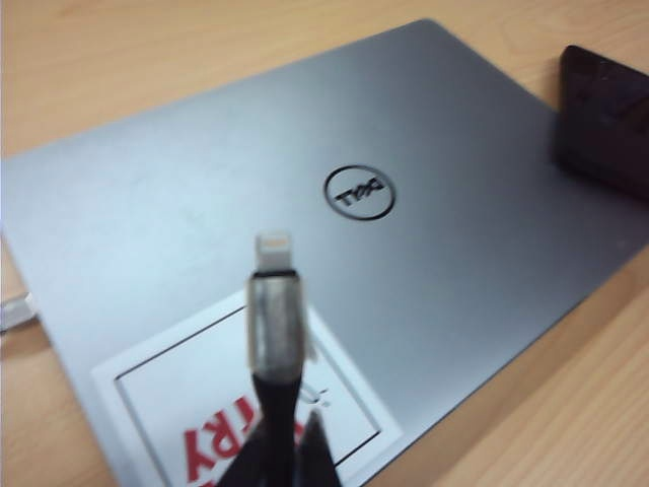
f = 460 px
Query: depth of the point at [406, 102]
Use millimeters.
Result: Approximately 303 millimetres.
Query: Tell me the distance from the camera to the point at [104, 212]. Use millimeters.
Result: Approximately 226 millimetres.
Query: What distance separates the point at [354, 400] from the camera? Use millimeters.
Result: Approximately 189 millimetres.
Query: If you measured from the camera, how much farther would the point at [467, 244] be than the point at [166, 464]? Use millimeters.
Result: Approximately 75 millimetres.
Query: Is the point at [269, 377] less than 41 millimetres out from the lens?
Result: No.
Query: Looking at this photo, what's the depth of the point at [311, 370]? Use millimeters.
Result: Approximately 194 millimetres.
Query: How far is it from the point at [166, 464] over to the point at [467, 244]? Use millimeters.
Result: Approximately 171 millimetres.
